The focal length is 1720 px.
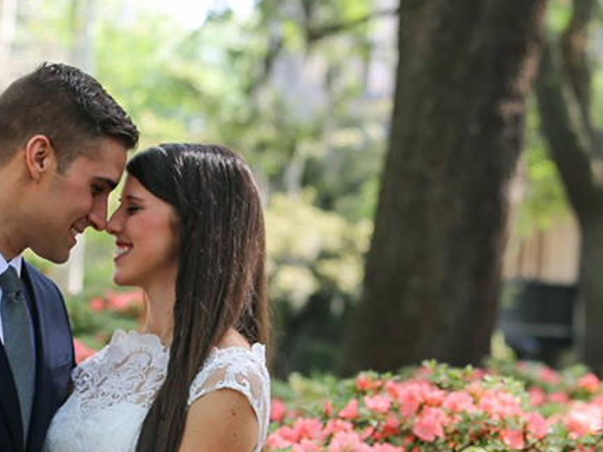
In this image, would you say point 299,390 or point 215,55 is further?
point 215,55

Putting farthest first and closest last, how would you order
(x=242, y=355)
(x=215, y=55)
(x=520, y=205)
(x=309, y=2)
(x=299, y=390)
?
(x=215, y=55) → (x=520, y=205) → (x=309, y=2) → (x=299, y=390) → (x=242, y=355)

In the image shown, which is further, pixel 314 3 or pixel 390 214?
pixel 314 3

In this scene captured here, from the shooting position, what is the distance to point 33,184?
339 centimetres

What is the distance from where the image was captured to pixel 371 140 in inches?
1273

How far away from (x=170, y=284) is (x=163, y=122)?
116 feet

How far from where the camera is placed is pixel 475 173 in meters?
9.19

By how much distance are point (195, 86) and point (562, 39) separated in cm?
1860

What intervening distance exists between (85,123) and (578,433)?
3.61 m

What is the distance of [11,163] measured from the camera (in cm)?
340

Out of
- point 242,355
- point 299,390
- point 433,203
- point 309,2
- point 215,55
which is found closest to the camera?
point 242,355

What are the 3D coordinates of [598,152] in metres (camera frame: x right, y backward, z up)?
(2.82, -16.37, 0.70)

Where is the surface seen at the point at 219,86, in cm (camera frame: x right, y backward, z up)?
(-222, -4670, 377)

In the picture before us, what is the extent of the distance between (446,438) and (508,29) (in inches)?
155

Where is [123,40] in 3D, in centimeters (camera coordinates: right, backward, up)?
(-600, -5846, 625)

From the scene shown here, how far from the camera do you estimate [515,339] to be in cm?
3343

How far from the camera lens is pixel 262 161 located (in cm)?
3009

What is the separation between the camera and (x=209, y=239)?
348 cm

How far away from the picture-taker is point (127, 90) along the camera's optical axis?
172ft

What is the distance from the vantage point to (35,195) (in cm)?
339

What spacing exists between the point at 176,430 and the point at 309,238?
24.1 m

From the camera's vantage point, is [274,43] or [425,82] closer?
[425,82]

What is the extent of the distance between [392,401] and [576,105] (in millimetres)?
10727
